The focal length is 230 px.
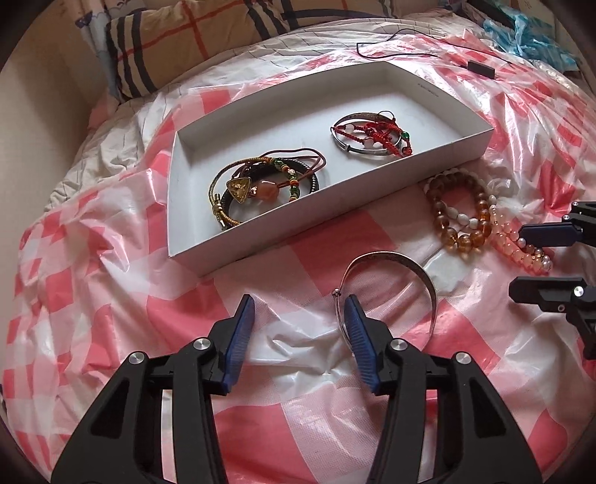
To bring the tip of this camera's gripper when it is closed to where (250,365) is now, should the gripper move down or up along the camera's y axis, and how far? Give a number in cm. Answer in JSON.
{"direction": "down", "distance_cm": 3.1}

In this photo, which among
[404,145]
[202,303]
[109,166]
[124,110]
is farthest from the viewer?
[124,110]

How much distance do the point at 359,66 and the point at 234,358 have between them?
1.063 ft

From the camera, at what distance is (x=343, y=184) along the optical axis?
0.429 ft

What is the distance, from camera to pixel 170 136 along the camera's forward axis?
26.8 centimetres

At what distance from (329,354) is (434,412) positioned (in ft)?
0.217

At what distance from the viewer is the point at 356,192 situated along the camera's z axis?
0.140m

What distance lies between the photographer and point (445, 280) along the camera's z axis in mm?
113

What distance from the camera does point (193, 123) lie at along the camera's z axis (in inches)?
8.80

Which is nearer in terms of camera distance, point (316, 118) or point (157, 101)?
point (316, 118)

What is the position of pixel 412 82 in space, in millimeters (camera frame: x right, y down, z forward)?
(142, -195, 201)

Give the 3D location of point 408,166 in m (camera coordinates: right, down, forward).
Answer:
(0.075, -0.051, 0.136)

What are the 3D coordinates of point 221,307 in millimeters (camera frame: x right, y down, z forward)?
(-47, 41, 136)

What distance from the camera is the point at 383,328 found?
8.7cm

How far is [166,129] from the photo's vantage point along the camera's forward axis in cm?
26.9

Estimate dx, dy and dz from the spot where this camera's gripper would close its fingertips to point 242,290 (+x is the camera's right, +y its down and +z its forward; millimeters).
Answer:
(-34, -5, 10)

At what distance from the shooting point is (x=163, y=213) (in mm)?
195

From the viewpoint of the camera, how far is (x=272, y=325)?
0.123 metres

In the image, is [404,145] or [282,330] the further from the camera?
[404,145]

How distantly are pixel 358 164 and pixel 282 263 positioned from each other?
105 mm

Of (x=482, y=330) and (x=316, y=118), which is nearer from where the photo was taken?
(x=482, y=330)

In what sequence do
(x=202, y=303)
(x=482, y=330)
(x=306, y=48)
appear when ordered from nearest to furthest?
(x=482, y=330)
(x=202, y=303)
(x=306, y=48)

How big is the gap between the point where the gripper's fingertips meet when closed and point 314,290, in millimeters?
13

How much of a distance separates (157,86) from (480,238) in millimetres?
912

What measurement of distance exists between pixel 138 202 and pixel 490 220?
1.044 feet

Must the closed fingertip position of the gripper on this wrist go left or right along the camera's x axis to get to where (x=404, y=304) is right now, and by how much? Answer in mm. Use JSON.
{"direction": "right", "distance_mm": 61}

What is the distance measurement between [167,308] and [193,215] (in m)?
0.090
